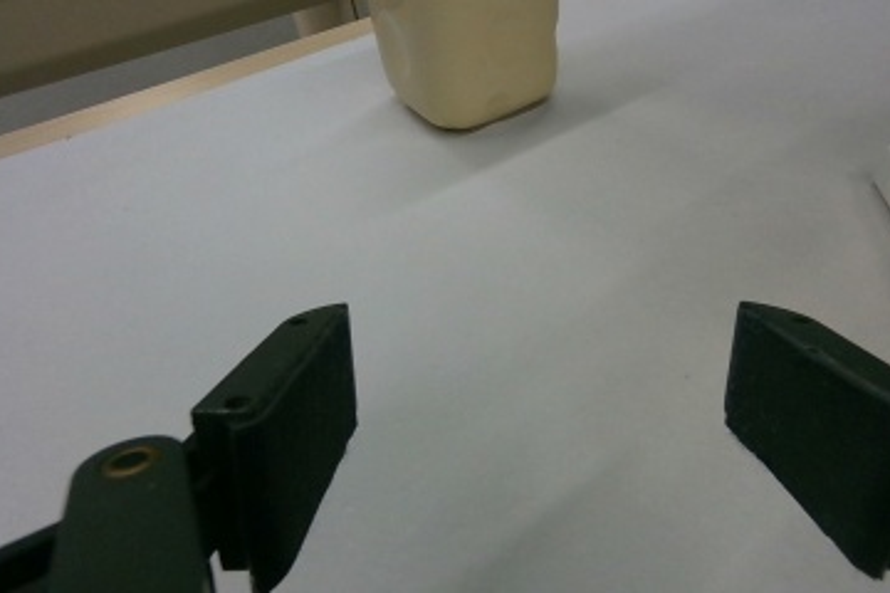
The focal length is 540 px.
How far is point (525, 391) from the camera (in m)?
0.183
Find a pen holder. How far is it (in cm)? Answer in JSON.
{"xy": [468, 55], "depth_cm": 26.3}
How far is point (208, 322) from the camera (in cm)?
21.7
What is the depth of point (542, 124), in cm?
30.2
